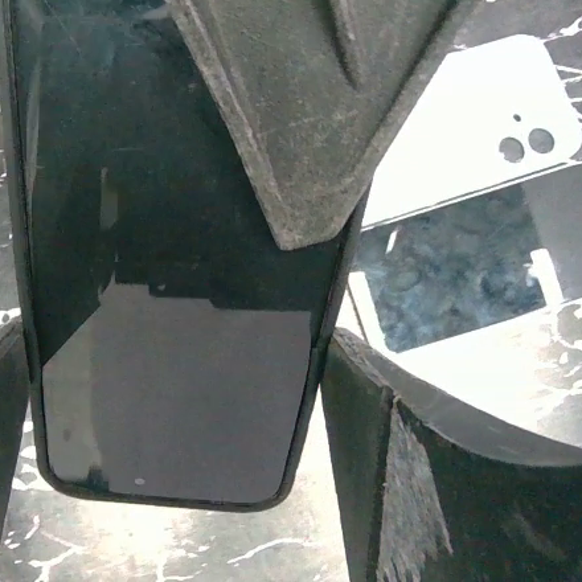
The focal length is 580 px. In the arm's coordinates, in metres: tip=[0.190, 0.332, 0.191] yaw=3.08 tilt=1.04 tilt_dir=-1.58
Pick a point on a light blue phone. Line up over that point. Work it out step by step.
Light blue phone: at (468, 132)
Spot straight below the gripper: (179, 338)
Gap right in the picture ≈ 0.141 m
Gap up in the picture ≈ 0.120 m
Picture right, in the arm's axes = (cos(yaw), sin(yaw)) = (cos(3.08), sin(3.08)) = (-0.998, 0.062)
Picture up, in the arm's axes = (-sin(yaw), cos(yaw)) = (-0.062, -0.998)
Move = gap right × picture right + gap up × picture up = 0.141 × (-0.998, 0.062) + 0.120 × (-0.062, -0.998) = (-0.148, -0.111) m
New position = tip + move = (0.190, 0.332) + (-0.148, -0.111) = (0.042, 0.221) m
Distance to move = √((-0.148)² + (-0.111)²) = 0.185 m
Lined up already (within 0.02 m)? 0.185 ≥ 0.02, so no
